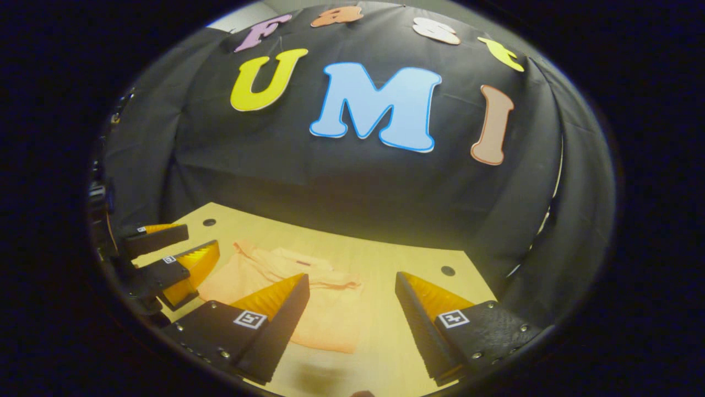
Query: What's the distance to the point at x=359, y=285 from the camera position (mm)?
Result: 377
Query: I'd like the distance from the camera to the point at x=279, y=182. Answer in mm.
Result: 531
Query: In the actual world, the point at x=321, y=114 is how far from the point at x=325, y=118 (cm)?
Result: 1.7
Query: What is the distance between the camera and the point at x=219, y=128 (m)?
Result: 0.471
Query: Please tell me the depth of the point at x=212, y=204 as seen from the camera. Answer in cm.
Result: 58.2
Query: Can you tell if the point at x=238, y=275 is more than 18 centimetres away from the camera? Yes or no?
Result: yes
